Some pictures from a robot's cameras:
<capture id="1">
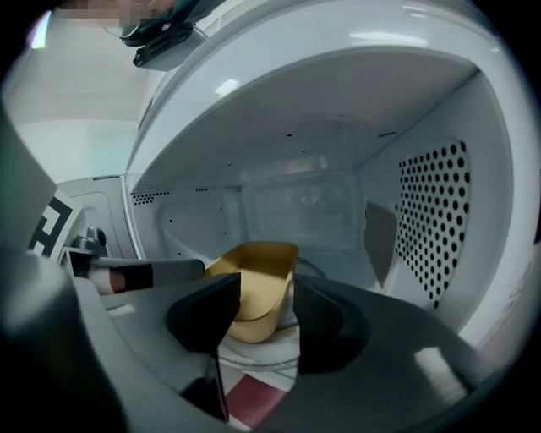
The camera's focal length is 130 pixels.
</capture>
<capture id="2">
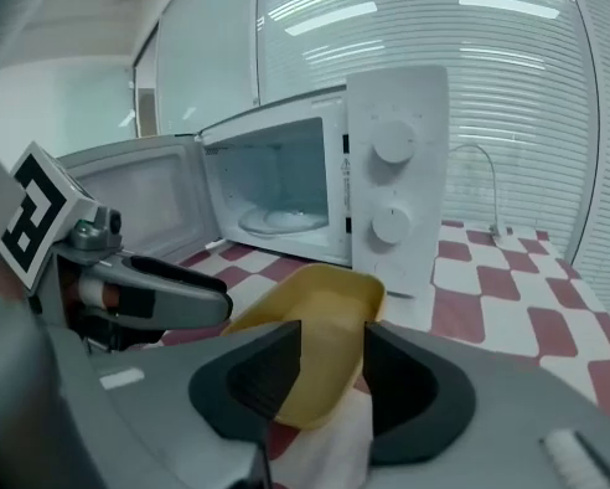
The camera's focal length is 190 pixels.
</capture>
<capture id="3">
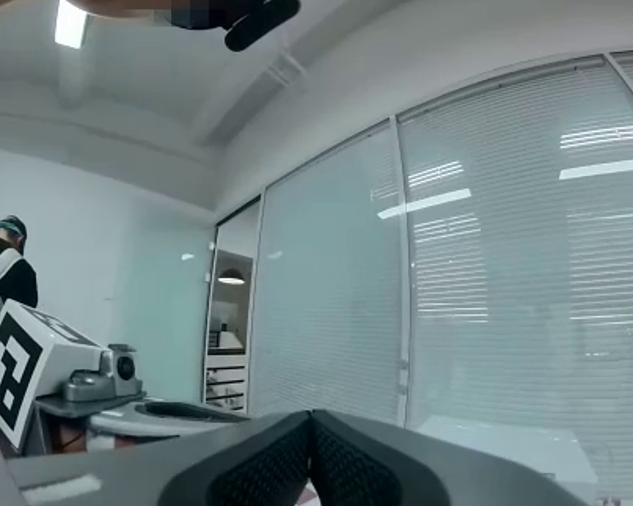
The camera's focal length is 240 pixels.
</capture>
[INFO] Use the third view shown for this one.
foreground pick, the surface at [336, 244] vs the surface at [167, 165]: The surface at [336, 244].
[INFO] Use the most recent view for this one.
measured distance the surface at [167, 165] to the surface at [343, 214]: 254.3 centimetres.
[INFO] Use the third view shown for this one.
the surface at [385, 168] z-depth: 123.8 centimetres.
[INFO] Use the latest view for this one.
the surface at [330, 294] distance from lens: 126.9 centimetres.
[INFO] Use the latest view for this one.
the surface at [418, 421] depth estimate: 74.2 centimetres.
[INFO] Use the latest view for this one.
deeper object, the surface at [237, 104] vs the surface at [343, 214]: The surface at [237, 104].
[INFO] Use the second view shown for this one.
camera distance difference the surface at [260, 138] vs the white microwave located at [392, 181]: 18.8 centimetres.
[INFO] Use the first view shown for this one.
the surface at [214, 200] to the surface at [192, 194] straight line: 5.9 centimetres.
